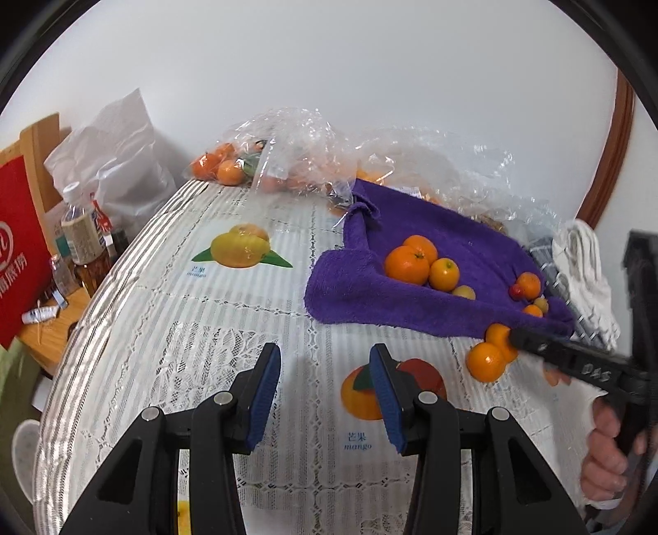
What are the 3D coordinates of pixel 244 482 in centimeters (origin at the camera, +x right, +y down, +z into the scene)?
(-4.1, 10.1, 9.5)

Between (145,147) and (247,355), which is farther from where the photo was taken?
(145,147)

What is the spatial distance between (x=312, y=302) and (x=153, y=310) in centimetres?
11.9

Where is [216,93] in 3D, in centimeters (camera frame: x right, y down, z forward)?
(-19.3, -34.0, 31.9)

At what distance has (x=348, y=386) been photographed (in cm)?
15.3

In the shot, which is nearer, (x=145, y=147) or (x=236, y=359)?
(x=236, y=359)

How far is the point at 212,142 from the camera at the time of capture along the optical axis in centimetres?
38.3

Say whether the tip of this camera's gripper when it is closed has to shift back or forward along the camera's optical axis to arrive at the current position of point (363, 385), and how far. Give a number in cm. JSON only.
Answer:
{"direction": "forward", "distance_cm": 2.5}

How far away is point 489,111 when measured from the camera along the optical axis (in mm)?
325

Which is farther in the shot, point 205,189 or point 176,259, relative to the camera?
point 205,189

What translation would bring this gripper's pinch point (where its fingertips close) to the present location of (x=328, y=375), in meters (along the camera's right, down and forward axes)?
(0.002, 0.023, 0.024)

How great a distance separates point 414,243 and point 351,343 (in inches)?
5.12

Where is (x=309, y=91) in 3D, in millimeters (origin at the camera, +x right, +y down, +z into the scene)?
(-26, -325, 331)

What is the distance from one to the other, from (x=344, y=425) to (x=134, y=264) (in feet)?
0.684

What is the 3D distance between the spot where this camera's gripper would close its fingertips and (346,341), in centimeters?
5.0

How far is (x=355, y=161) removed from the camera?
316 millimetres

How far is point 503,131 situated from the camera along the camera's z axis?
0.348 m

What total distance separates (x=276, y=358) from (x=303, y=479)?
0.070 metres

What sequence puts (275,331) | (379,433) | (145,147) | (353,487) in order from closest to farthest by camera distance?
(353,487), (379,433), (275,331), (145,147)

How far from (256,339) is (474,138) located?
511mm

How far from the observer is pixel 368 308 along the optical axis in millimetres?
185

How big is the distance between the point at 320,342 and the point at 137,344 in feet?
0.420

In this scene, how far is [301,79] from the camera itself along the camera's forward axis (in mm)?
315

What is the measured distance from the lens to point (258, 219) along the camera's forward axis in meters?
0.260

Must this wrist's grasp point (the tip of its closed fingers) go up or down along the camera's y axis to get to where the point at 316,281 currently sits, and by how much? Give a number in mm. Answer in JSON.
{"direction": "up", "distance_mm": 38}

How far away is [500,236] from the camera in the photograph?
0.353 meters

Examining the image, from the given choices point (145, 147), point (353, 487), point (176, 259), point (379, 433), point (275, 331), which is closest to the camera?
point (353, 487)
